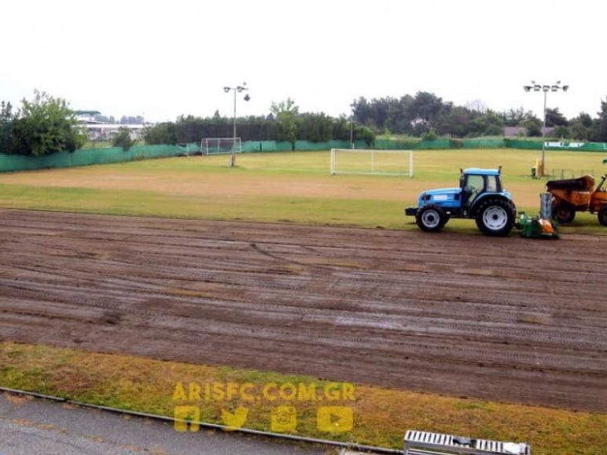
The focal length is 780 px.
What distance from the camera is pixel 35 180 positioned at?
45.1m

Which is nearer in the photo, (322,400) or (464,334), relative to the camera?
(322,400)

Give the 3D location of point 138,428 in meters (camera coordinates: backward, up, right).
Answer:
(-9.85, -2.58, -2.11)

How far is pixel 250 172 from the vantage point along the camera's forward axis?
53601mm

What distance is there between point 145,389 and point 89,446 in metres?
1.88

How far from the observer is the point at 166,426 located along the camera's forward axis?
391 inches

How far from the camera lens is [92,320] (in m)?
14.7

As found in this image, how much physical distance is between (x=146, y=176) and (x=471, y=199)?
2873 cm

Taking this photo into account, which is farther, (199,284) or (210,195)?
(210,195)

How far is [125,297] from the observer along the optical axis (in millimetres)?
16543

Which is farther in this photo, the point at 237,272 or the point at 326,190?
the point at 326,190

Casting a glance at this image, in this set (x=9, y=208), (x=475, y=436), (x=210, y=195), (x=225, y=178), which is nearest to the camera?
(x=475, y=436)

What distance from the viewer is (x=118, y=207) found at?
31.8 meters

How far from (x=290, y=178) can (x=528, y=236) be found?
81.5ft

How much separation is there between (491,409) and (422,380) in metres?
1.42

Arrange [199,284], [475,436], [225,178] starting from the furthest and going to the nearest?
[225,178] > [199,284] > [475,436]

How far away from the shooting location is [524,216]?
25639 millimetres

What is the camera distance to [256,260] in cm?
2081

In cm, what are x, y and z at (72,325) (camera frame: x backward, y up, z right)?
(-1430, -184, -432)

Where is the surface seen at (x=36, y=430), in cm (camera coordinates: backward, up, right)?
(-974, -259, -340)

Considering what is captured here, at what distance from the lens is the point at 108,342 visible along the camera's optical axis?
13382mm

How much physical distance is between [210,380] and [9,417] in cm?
288

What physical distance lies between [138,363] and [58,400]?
1740 millimetres
